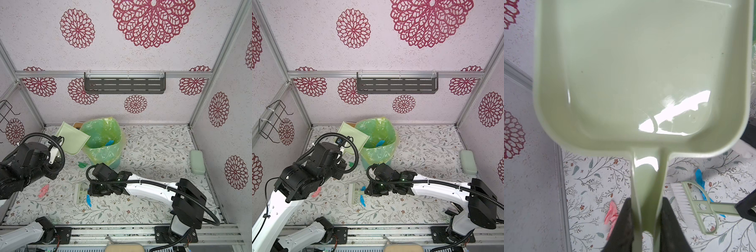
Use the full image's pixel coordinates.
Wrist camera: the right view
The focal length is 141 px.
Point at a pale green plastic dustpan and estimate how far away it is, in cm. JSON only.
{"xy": [642, 65], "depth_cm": 9.5}
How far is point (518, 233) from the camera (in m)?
0.368
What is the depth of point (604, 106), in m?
0.094
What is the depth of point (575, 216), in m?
0.437
